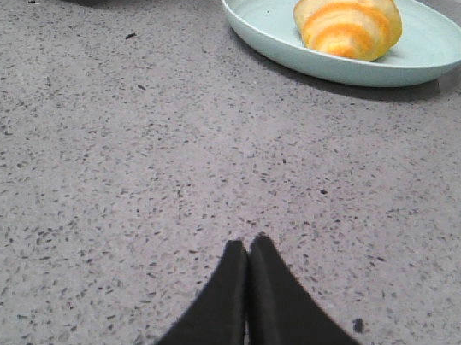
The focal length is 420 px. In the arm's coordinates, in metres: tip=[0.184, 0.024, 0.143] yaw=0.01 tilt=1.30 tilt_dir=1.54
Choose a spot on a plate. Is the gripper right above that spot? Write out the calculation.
Plate: at (257, 11)
Going straight down, the gripper lands at: (241, 342)
Error right in the image ≈ 0.013 m
Error up in the image ≈ 0.304 m
Image right, in the arm's axes = (cos(yaw), sin(yaw)) = (cos(0.01), sin(0.01)) = (1.000, 0.010)
Image up, in the arm's axes = (-sin(yaw), cos(yaw)) = (-0.010, 1.000)
Move = error right × image right + error up × image up = 0.013 × (1.000, 0.010) + 0.304 × (-0.010, 1.000) = (0.010, 0.304) m
New position = tip + move = (0.184, 0.024) + (0.010, 0.304) = (0.194, 0.328) m
Distance to move = √(0.010² + 0.304²) = 0.304 m
Lined up (within 0.02 m)? 0.304 ≥ 0.02, so no
